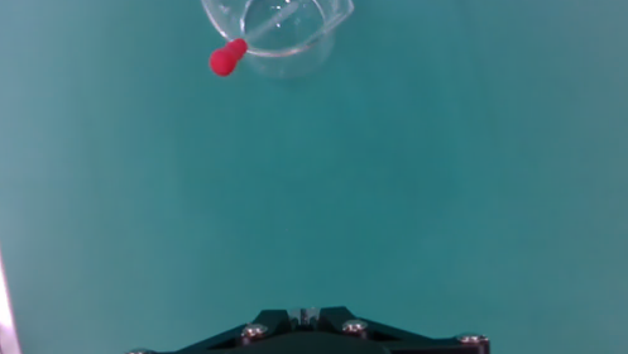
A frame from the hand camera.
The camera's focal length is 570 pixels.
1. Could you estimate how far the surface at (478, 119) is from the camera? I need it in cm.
About 44.7 cm from the camera.
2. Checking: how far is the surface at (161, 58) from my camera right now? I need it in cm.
About 45.3 cm from the camera.
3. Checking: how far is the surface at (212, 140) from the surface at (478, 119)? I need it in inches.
Best guess: 8.3 in.
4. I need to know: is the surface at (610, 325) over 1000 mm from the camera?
No.
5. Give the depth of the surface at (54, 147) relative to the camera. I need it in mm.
The depth is 457 mm.
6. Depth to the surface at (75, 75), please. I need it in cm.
Close to 45.5 cm.
